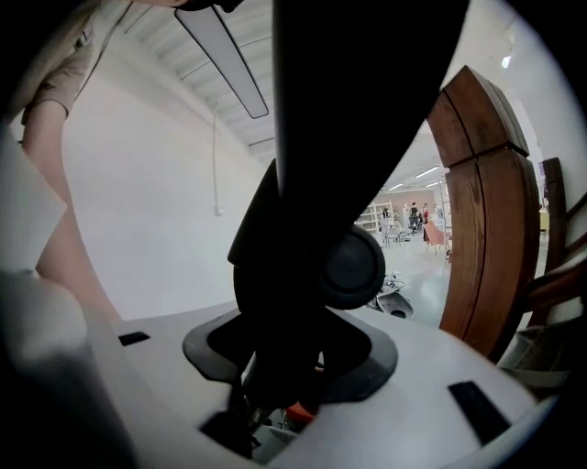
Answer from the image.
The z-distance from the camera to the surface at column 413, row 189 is 14.2 ft.
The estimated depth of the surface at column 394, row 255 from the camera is 11.7 ft.
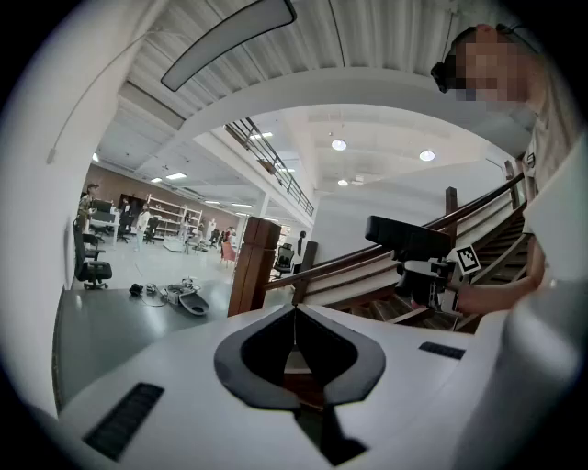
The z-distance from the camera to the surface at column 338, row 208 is 6.9 ft.
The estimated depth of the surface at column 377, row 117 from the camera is 11.0 ft.
